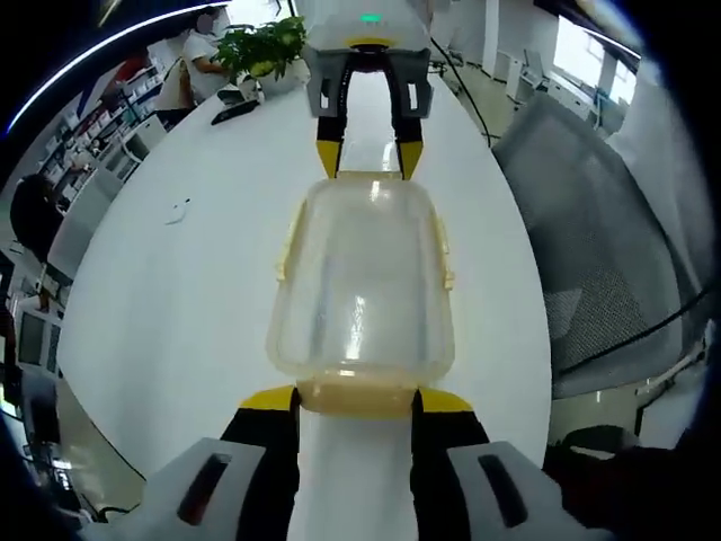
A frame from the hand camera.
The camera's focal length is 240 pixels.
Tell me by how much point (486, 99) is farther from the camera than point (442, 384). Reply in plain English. It's 197.6cm farther away.
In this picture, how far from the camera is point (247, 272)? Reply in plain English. Roughly 27.7cm.
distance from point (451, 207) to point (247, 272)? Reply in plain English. Approximately 27.8cm.
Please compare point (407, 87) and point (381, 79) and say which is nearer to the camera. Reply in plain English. Point (407, 87), it seems.
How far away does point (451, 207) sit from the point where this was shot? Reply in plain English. 29.3cm or so.
